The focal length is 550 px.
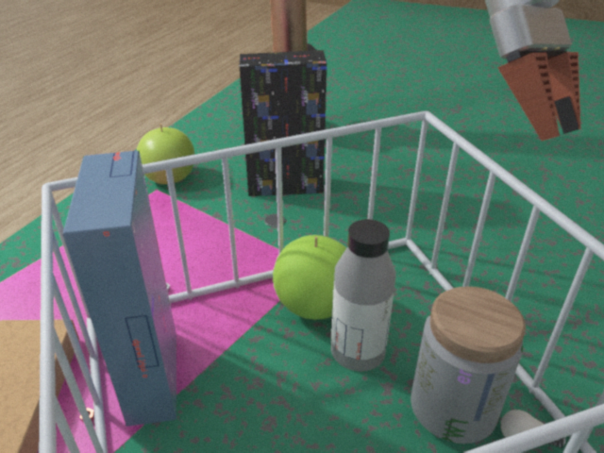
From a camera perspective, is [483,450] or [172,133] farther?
[172,133]

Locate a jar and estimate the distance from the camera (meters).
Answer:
[466,363], 0.364 meters

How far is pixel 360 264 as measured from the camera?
40.8cm

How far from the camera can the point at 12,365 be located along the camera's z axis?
0.433 metres

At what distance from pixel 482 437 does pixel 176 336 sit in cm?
26.3

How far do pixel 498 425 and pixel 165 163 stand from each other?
32.8 centimetres

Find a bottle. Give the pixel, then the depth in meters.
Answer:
[362,297], 0.416 meters

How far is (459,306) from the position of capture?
1.252 feet

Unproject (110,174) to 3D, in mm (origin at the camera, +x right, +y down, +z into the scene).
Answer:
(-126, -35, 357)

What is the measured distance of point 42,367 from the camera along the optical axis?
0.904 feet

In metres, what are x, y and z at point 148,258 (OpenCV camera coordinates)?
(-0.104, 0.021, 0.369)

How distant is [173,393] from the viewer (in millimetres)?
423

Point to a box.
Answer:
[125, 283]

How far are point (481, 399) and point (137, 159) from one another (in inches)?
11.16

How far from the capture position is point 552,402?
1.433 feet

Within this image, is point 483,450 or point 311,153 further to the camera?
point 311,153

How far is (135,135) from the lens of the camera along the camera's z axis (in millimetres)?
2483

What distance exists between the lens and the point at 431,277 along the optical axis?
561mm

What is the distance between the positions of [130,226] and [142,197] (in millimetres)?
62

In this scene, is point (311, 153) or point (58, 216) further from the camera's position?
point (311, 153)
